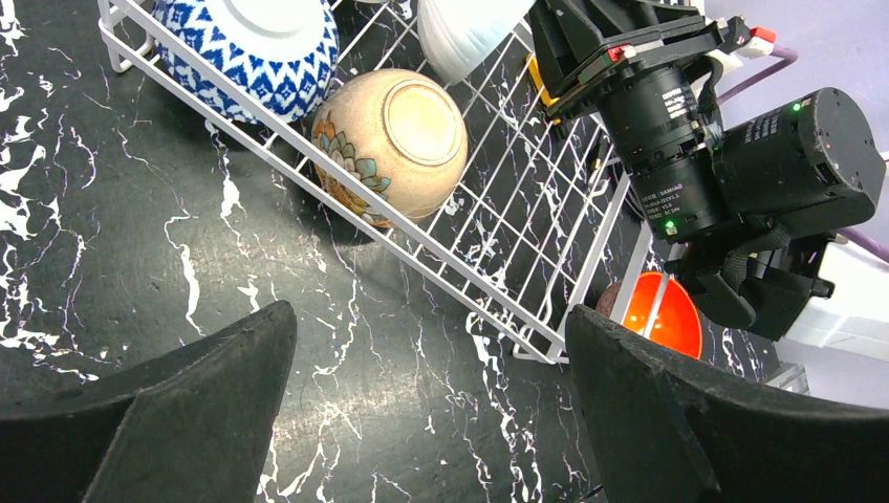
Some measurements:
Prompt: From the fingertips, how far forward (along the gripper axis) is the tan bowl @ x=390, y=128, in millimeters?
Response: Roughly 159 millimeters.

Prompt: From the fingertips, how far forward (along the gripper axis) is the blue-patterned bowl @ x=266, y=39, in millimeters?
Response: Roughly 181 millimeters.

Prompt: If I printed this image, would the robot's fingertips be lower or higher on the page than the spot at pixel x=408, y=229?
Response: The robot's fingertips are lower in the image.

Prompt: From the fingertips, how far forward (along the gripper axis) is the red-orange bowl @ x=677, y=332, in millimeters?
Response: Roughly 163 millimeters.

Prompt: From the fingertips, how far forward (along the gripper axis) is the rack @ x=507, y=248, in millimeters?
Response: Roughly 214 millimeters.

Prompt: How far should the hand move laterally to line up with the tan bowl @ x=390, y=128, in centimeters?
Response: Looks like 3 centimeters left.

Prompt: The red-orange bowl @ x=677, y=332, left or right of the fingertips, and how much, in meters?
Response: It's 0.26 meters right.

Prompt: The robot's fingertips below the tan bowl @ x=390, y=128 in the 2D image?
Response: Yes.

